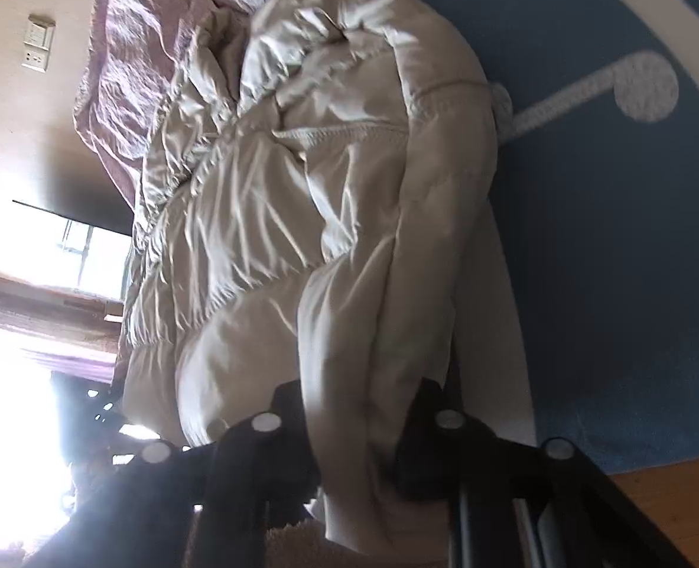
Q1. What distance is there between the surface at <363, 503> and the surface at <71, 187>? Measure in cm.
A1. Roughly 149.2 cm

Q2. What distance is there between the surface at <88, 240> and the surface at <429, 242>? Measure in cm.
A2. Roughly 368.7 cm

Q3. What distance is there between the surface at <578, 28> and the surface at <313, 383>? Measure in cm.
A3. Roughly 17.8 cm

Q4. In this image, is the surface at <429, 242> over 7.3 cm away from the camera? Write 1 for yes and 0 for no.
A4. 1

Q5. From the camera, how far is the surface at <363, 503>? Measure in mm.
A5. Roughly 81 mm

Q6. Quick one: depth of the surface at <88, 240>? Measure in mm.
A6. Roughly 2775 mm

